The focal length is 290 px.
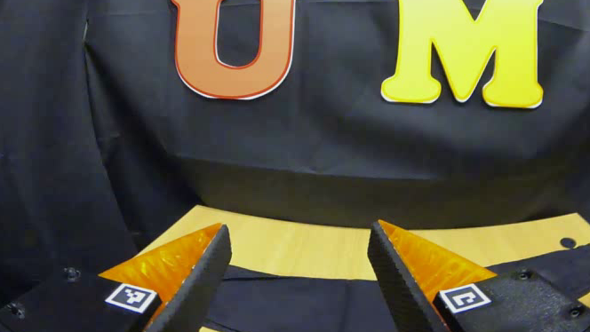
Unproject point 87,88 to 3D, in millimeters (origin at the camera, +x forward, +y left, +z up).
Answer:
(574, 549, 196)

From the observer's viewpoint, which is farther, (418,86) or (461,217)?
(461,217)

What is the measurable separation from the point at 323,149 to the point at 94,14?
0.697 meters

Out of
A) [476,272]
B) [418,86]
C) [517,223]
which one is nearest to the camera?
[476,272]

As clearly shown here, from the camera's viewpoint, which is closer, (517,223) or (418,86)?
(418,86)

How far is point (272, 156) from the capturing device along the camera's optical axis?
58.1 centimetres

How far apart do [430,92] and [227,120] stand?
1.346 ft

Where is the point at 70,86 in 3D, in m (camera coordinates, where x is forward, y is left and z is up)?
(0.534, 0.581, 0.191)

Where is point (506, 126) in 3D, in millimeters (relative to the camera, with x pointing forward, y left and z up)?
(447, -420, 67)

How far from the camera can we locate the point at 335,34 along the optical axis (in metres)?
0.458

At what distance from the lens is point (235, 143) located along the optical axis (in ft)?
1.933

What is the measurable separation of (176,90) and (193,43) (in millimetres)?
124

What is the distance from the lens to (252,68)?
0.521 m

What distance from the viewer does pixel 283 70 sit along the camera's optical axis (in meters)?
0.508

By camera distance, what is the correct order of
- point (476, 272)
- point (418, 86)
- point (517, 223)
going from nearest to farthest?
point (476, 272) → point (418, 86) → point (517, 223)

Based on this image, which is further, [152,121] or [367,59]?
[152,121]

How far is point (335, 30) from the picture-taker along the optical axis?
0.455 meters

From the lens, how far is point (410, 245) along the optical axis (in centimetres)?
12.4

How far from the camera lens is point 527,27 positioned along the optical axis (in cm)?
35.0

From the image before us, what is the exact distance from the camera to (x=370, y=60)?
1.517ft

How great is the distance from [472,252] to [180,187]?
2.390ft

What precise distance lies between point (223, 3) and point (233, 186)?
18.27 inches

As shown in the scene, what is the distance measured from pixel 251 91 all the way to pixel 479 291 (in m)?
0.535
